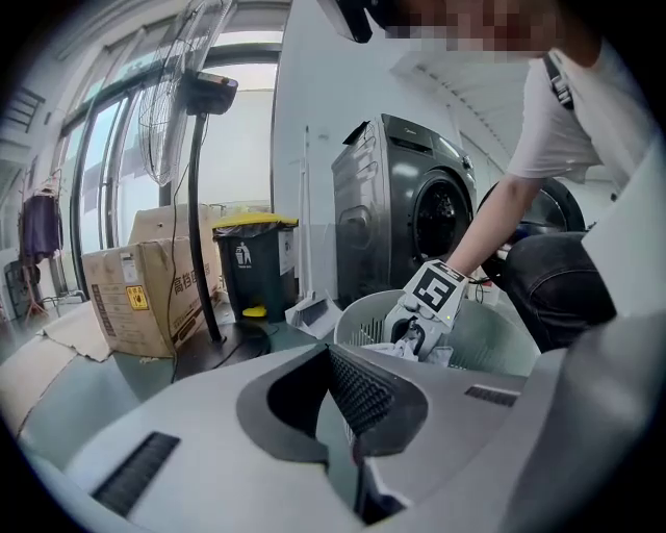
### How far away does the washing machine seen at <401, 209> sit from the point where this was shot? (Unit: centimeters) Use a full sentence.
From where the picture was taken, the washing machine seen at <401, 209> is about 44.1 centimeters away.

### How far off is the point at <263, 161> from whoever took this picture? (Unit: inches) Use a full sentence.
The depth of the point at <263, 161> is 43.2 inches.

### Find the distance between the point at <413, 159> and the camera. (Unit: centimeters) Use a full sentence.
The point at <413, 159> lies at roughly 40.8 centimeters from the camera.

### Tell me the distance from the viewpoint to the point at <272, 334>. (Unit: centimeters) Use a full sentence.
Looking through the camera, the point at <272, 334> is about 67.1 centimeters away.

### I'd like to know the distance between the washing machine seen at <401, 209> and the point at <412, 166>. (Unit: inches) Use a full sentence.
The distance of the washing machine seen at <401, 209> from the point at <412, 166> is about 6.0 inches.

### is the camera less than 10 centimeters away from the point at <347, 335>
no

